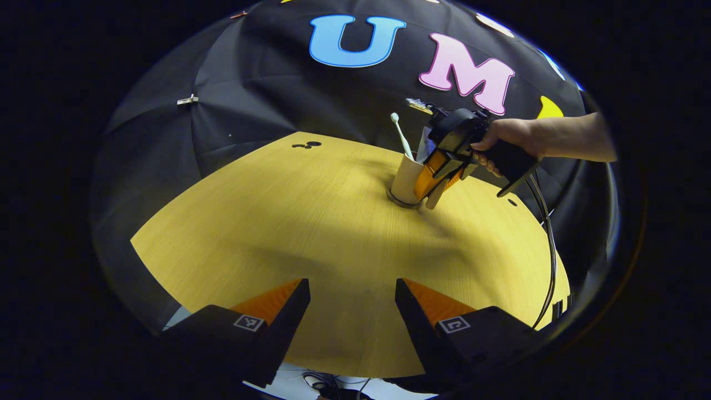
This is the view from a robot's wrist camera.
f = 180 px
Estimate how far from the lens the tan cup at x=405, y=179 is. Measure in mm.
approx. 340 mm
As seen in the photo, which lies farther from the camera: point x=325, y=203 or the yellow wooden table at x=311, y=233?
point x=325, y=203
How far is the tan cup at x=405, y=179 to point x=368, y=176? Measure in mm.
approx. 136 mm
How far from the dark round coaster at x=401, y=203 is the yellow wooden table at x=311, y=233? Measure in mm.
approx. 202 mm
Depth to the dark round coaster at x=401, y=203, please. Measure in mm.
approx. 365 mm
